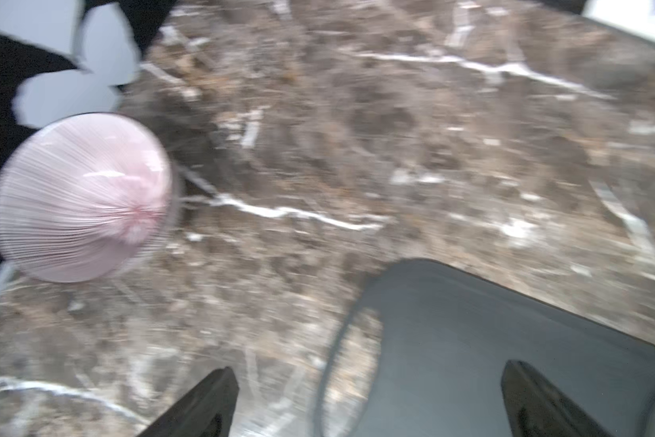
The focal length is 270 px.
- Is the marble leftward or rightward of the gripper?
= right
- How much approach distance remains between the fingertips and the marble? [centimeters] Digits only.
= 22.1
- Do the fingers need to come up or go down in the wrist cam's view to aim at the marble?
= up
